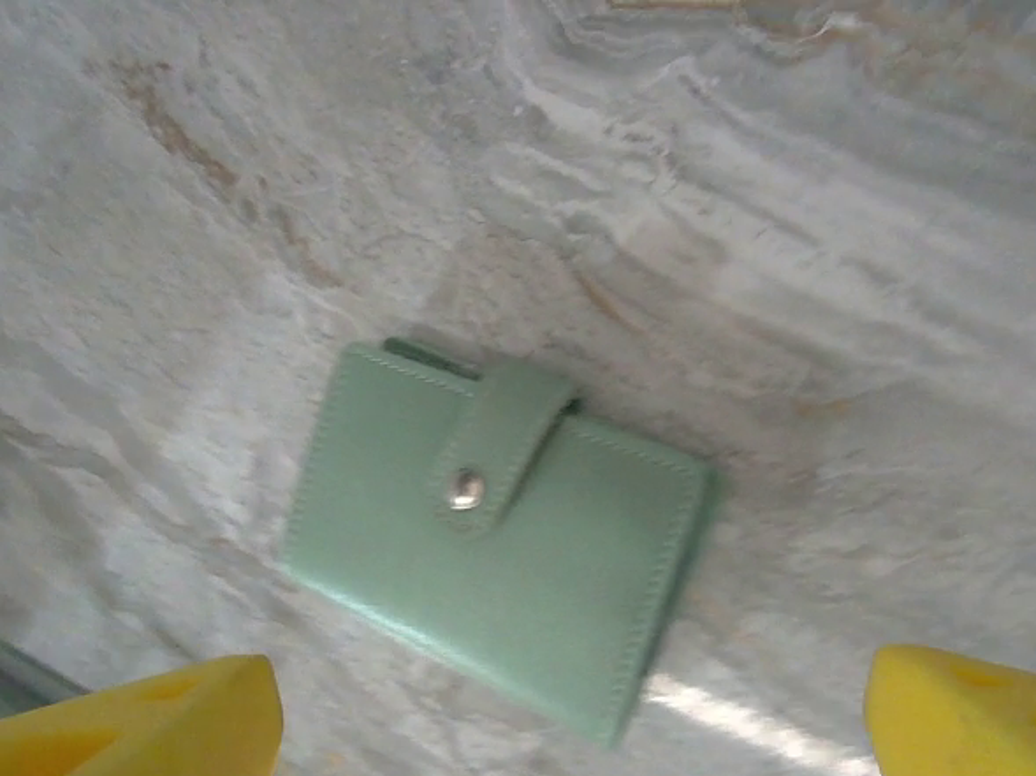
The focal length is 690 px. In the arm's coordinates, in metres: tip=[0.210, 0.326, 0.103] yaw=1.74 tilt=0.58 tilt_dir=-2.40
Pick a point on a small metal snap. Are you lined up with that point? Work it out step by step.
Small metal snap: at (463, 490)
Going straight down, the gripper lands at: (673, 584)
Error right in the image ≈ -0.051 m
Error up in the image ≈ 0.023 m
Image right, in the arm's axes = (cos(yaw), sin(yaw)) = (cos(1.74), sin(1.74)) = (-0.168, 0.986)
Image up, in the arm's axes = (-sin(yaw), cos(yaw)) = (-0.986, -0.168)
Move = error right × image right + error up × image up = -0.051 × (-0.168, 0.986) + 0.023 × (-0.986, -0.168) = (-0.014, -0.054) m
New position = tip + move = (0.210, 0.326) + (-0.014, -0.054) = (0.196, 0.272) m
Distance to move = √((-0.014)² + (-0.054)²) = 0.056 m
Lined up (within 0.02 m)? 0.056 ≥ 0.02, so no
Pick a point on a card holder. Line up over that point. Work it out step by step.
Card holder: at (502, 556)
Going straight down, the gripper lands at: (673, 584)
Error right in the image ≈ -0.043 m
Error up in the image ≈ 0.006 m
Image right, in the arm's axes = (cos(yaw), sin(yaw)) = (cos(1.74), sin(1.74)) = (-0.168, 0.986)
Image up, in the arm's axes = (-sin(yaw), cos(yaw)) = (-0.986, -0.168)
Move = error right × image right + error up × image up = -0.043 × (-0.168, 0.986) + 0.006 × (-0.986, -0.168) = (0.001, -0.043) m
New position = tip + move = (0.210, 0.326) + (0.001, -0.043) = (0.211, 0.283) m
Distance to move = √(0.001² + (-0.043)²) = 0.043 m
Already lined up (within 0.02 m)? 0.043 ≥ 0.02, so no
